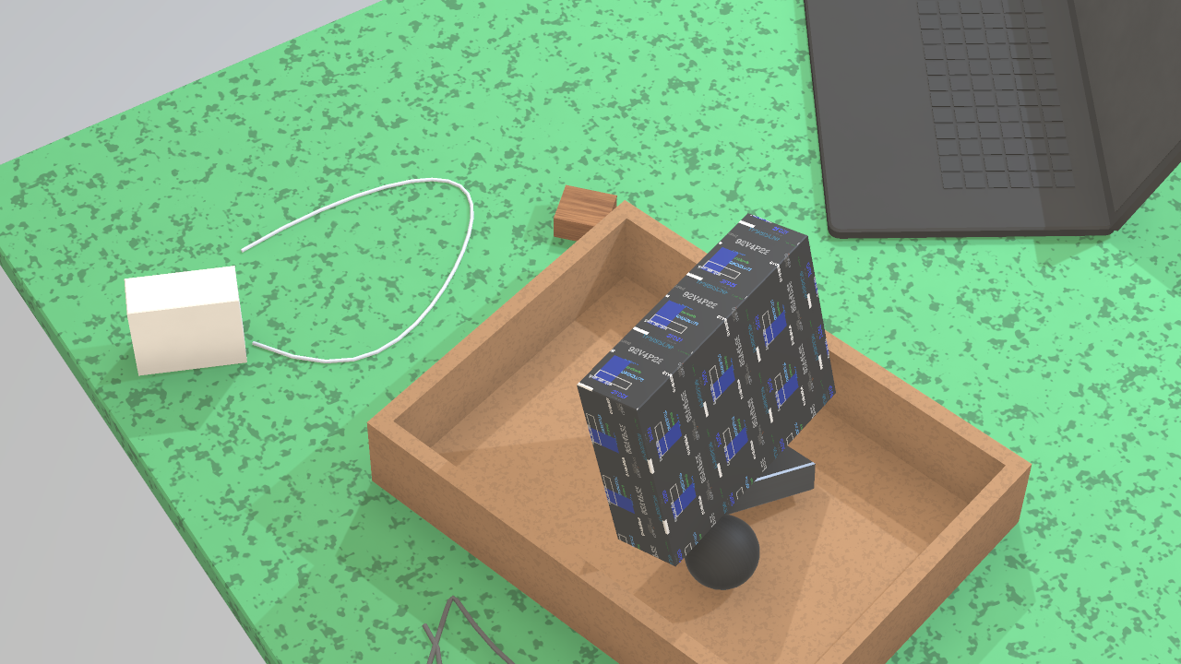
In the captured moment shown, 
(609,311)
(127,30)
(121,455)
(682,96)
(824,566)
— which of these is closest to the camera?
(824,566)

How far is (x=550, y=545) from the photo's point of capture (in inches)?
78.48

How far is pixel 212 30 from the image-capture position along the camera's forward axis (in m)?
3.502

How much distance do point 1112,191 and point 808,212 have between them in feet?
0.834

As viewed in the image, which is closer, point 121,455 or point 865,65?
point 865,65

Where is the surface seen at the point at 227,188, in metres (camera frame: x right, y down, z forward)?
(-0.307, -0.121, 2.311)

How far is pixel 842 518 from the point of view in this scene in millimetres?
2099

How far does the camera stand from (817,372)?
2.066 metres

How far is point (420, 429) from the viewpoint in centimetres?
210.7

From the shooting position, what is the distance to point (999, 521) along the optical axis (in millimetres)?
2059

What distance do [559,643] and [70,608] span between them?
1065mm

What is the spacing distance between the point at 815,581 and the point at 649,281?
1.014 feet

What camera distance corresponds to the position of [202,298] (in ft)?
6.995

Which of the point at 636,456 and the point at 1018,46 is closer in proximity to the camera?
the point at 636,456

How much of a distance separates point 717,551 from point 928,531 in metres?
0.182

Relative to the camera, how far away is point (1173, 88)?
2.240m

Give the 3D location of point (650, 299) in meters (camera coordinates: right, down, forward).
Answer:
(0.049, -0.027, 2.235)
